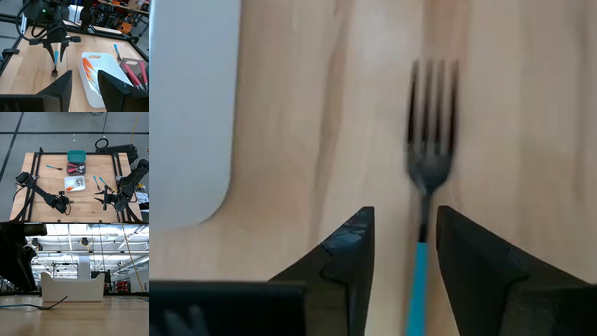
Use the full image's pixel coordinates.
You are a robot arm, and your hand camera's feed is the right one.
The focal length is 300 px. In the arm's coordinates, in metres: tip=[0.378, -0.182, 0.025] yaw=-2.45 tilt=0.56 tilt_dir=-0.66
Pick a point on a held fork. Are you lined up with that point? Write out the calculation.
Held fork: at (429, 140)
Going straight down, the gripper lands at: (405, 225)
Gap right in the image ≈ 0.012 m
Gap up in the image ≈ 0.039 m
Image right, in the arm's axes = (cos(yaw), sin(yaw)) = (cos(-2.45), sin(-2.45)) = (-0.770, -0.638)
Image up, in the arm's axes = (-sin(yaw), cos(yaw)) = (0.638, -0.770)
Move = gap right * image right + gap up * image up = 0.012 * (-0.770, -0.638) + 0.039 * (0.638, -0.770) = (0.016, -0.038) m
Target = tip + move = (0.378, -0.182) + (0.016, -0.038) = (0.394, -0.220) m
Distance to move = sqrt(0.016^2 + (-0.038)^2) = 0.041 m
Lined up (within 0.02 m)? 0.041 >= 0.02, so no
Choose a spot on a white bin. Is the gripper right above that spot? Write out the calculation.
White bin: at (185, 140)
Going straight down, the gripper lands at: (405, 225)
Gap right in the image ≈ -0.094 m
Gap up in the image ≈ 0.037 m
Image right, in the arm's axes = (cos(yaw), sin(yaw)) = (cos(-2.45), sin(-2.45)) = (-0.770, -0.638)
Image up, in the arm's axes = (-sin(yaw), cos(yaw)) = (0.638, -0.770)
Move = gap right * image right + gap up * image up = -0.094 * (-0.770, -0.638) + 0.037 * (0.638, -0.770) = (0.096, 0.031) m
Target = tip + move = (0.378, -0.182) + (0.096, 0.031) = (0.474, -0.151) m
Distance to move = sqrt(0.096^2 + 0.031^2) = 0.101 m
Lined up (within 0.02 m)? 0.101 >= 0.02, so no
